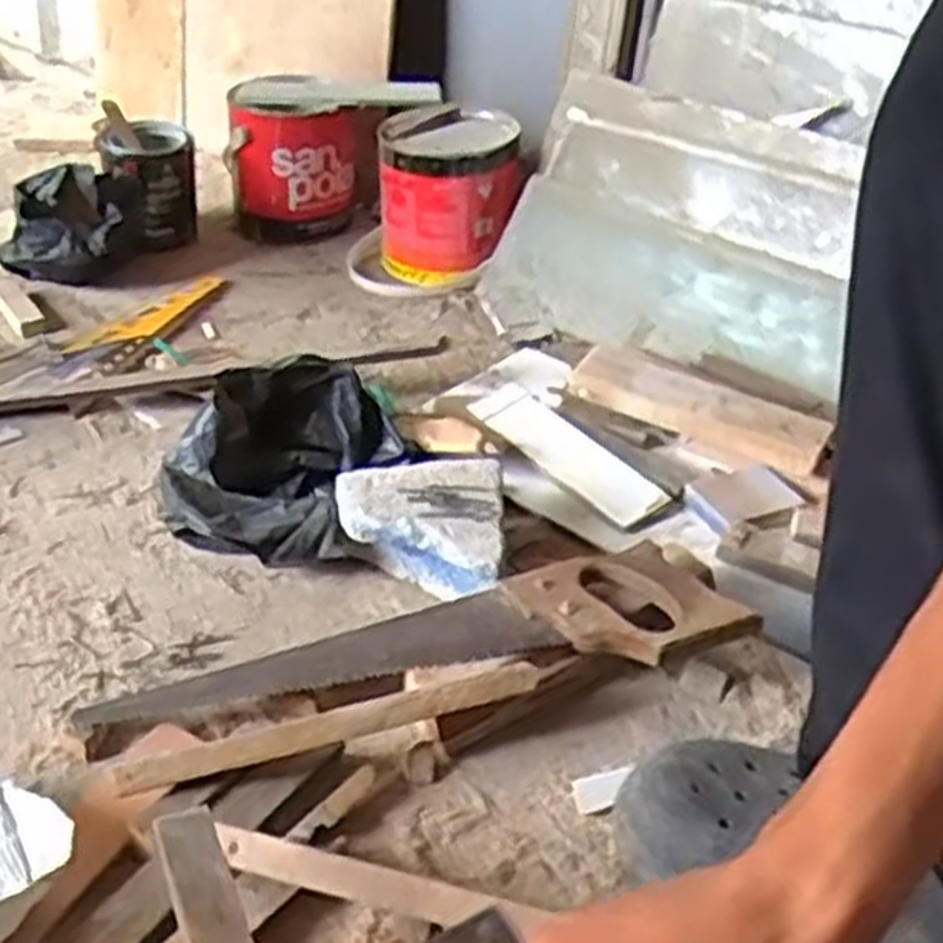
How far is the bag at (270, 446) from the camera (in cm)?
91.3
